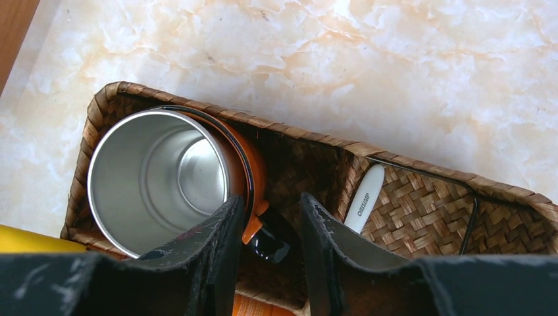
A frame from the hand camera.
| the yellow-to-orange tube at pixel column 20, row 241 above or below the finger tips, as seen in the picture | below |
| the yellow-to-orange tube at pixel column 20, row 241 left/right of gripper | left |
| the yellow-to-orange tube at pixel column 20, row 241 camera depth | 14 centimeters |
